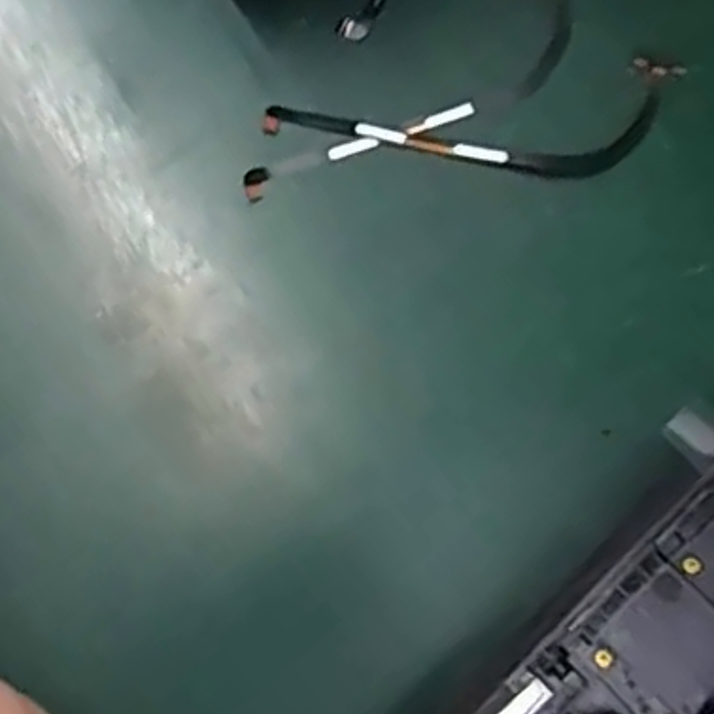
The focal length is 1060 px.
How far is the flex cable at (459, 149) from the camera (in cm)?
21.9
